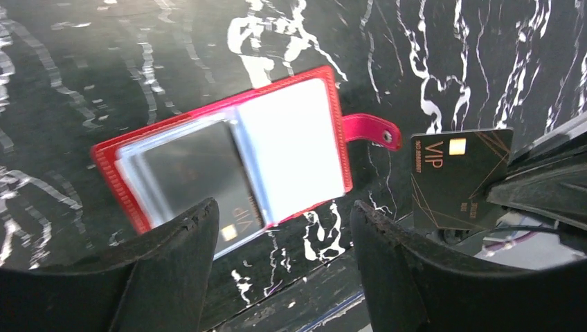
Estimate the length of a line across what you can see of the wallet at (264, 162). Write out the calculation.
Real size ≈ 18.1 cm
Edges: (125, 212), (383, 120)
Size in pixels = √((383 − 125)² + (212 − 120)²) = 274 px
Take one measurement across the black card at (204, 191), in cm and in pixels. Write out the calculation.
Real size ≈ 5.6 cm
Edges: (160, 208), (246, 176)
Size in pixels = √((246 − 160)² + (208 − 176)²) = 92 px
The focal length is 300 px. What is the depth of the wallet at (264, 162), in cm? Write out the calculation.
Distance from the camera = focal length × real size / size in pixels = 300 × 18.1 / 274 = 19.8 cm
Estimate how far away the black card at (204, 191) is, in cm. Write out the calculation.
Distance from the camera = focal length × real size / size in pixels = 300 × 5.6 / 92 = 18.3 cm
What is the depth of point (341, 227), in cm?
27.4
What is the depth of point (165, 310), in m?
0.08
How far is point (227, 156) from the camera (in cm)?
18.8
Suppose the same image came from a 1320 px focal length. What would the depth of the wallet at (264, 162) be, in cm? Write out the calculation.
Distance from the camera = focal length × real size / size in pixels = 1320 × 18.1 / 274 = 87.2 cm
